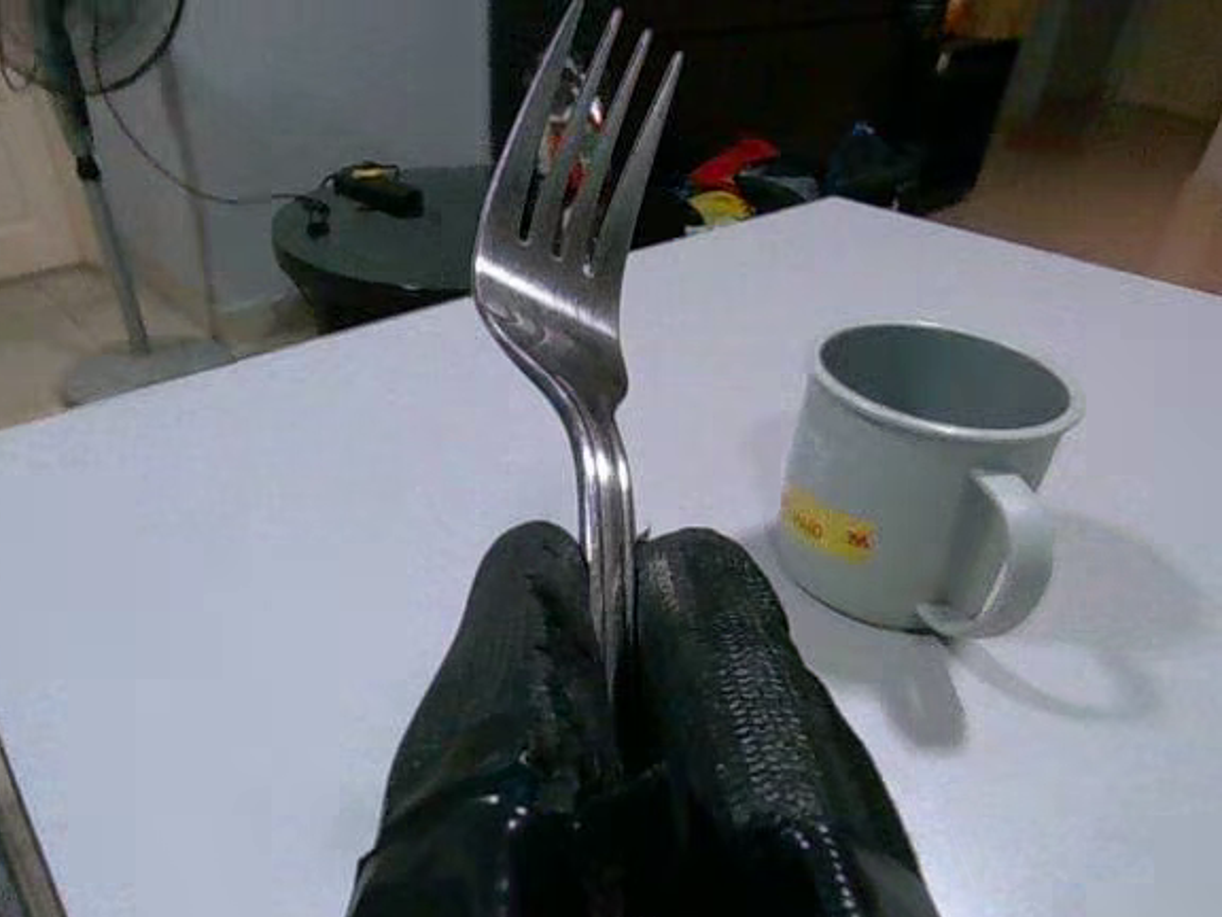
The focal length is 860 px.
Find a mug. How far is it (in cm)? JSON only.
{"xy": [915, 478], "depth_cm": 26.7}
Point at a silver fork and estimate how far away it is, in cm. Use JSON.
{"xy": [582, 274], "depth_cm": 12.5}
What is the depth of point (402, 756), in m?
0.067
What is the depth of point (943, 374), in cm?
31.7
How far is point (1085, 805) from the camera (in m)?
0.252
